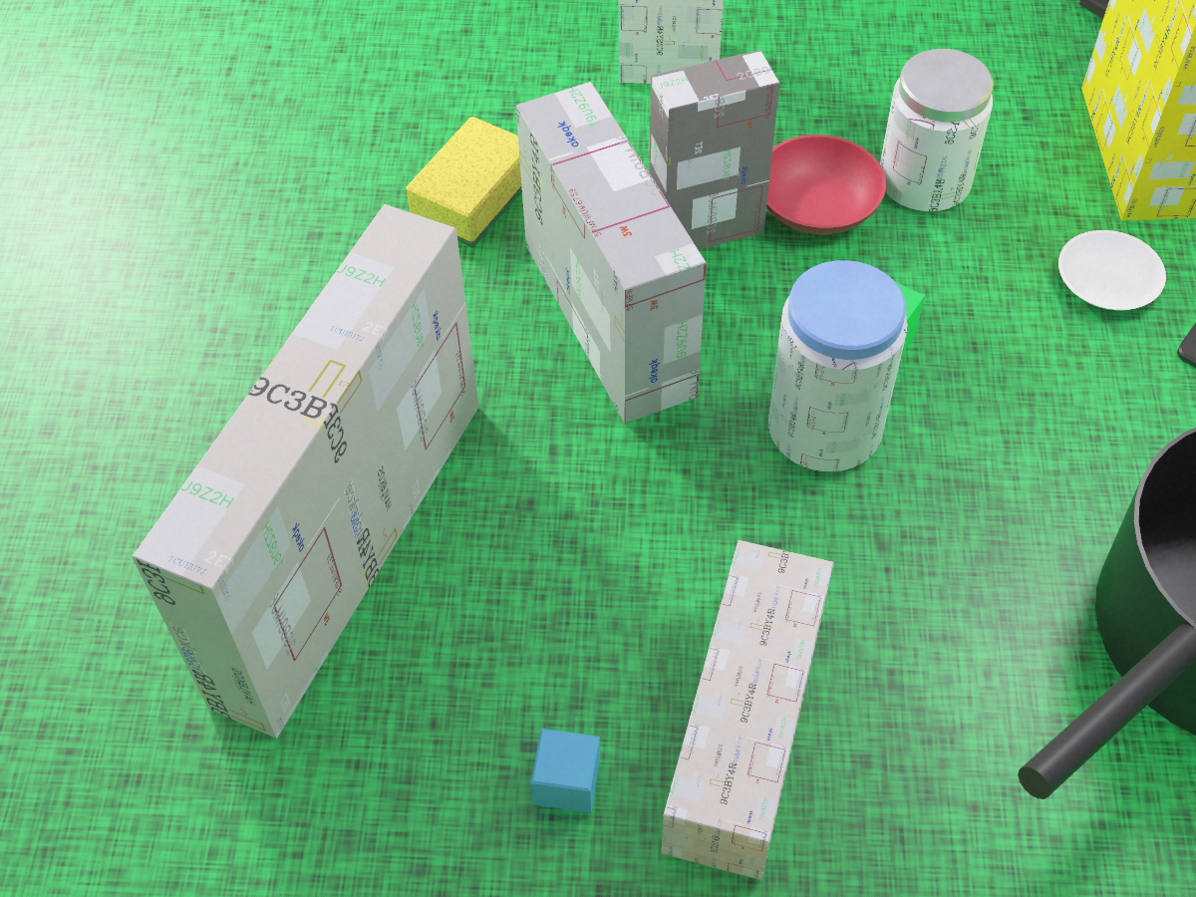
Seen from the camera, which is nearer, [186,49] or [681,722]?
[681,722]

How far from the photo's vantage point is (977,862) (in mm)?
1016

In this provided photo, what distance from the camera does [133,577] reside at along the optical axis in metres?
1.146

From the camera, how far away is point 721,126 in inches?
47.61

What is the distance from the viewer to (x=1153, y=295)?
126.4 cm

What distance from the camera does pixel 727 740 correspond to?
0.994 metres

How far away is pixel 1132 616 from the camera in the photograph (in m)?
1.045

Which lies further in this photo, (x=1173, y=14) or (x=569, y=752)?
(x=1173, y=14)

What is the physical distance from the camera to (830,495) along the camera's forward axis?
46.39 inches

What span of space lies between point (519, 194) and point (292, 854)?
23.84 inches

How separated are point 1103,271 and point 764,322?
11.30 inches

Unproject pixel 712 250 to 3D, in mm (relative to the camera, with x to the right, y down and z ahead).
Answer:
(96, -167, 1320)

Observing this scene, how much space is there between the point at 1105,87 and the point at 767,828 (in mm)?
758

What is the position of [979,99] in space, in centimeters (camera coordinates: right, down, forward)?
(30.5, -27.9, 125.0)

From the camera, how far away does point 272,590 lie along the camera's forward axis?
0.981 m

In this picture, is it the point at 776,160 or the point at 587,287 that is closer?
the point at 587,287

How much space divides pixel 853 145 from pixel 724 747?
1.940ft
